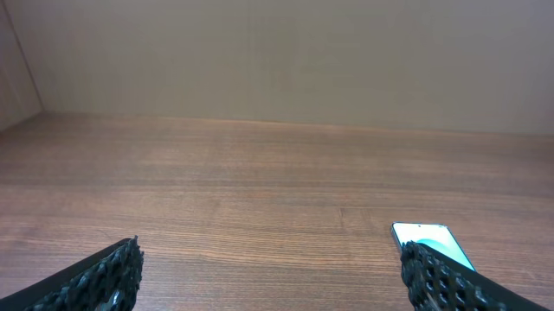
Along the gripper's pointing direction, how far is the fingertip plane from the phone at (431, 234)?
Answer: ~19.1 centimetres
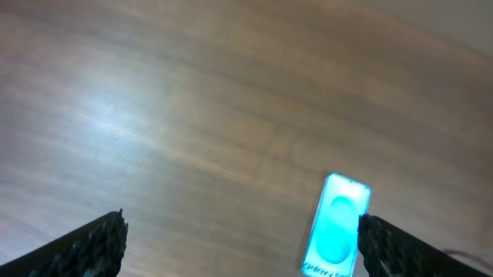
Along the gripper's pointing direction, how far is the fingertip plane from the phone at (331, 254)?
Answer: ~16.9 centimetres
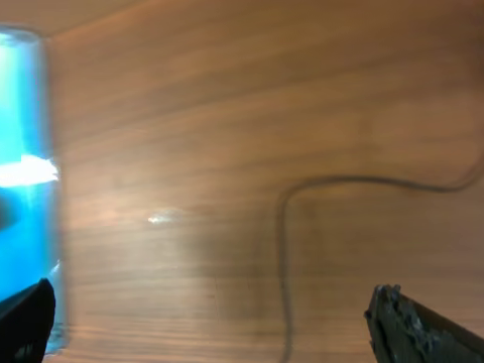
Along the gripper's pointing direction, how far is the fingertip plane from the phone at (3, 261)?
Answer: ~3.8 centimetres
